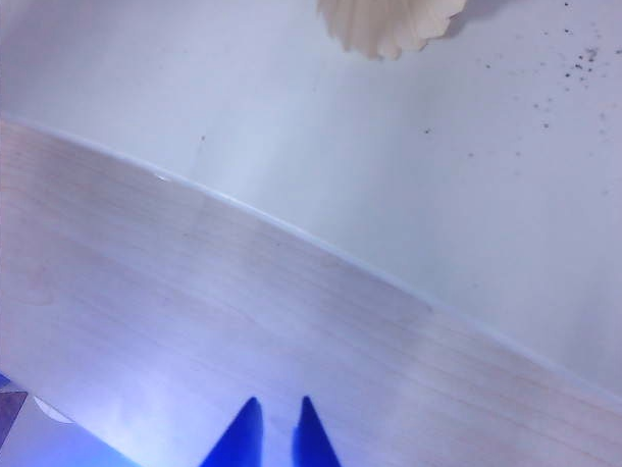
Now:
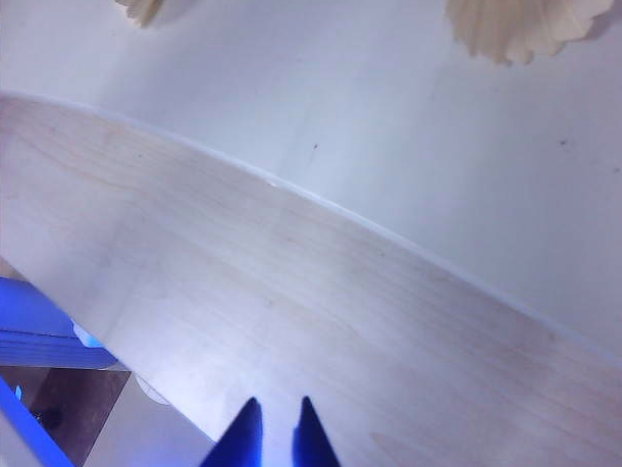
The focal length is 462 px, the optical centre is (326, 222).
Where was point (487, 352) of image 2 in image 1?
[376, 329]
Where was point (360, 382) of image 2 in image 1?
[260, 370]
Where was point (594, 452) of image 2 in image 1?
[469, 410]
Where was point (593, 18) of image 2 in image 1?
[450, 18]
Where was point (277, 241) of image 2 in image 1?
[172, 236]
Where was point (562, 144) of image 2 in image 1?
[426, 134]
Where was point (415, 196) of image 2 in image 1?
[300, 186]
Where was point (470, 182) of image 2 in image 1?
[349, 170]
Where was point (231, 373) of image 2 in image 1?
[129, 376]
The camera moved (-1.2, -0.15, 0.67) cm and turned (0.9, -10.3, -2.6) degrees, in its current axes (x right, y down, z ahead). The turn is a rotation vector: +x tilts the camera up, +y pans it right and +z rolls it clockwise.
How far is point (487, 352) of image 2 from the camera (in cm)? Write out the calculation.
Same point in image 1: (376, 329)
Lens distortion: small
Without the rotation = (376, 329) rotated by (-0.9, 10.3, 2.6) degrees = (458, 345)
Parallax in x = 458 - 487 = -29 px
Pixels from centre = 458 - 326 = 132 px
Depth = (focal length * move right - pixels from centre * move ahead) / parallax = (462 * (-1.2) - 132 * 0.67) / (-29) = (-554.4 - 88.44) / (-29) = -642.84 / (-29) = 22.2 cm
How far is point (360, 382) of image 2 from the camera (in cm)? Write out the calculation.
Same point in image 1: (260, 370)
Lens distortion: small
Without the rotation = (260, 370) rotated by (-0.9, 10.3, 2.6) degrees = (337, 375)
Parallax in x = 337 - 360 = -23 px
Pixels from centre = 337 - 326 = 11 px
Depth = (focal length * move right - pixels from centre * move ahead) / parallax = (462 * (-1.2) - 11 * 0.67) / (-23) = (-554.4 - 7.37) / (-23) = -561.77 / (-23) = 24.4 cm
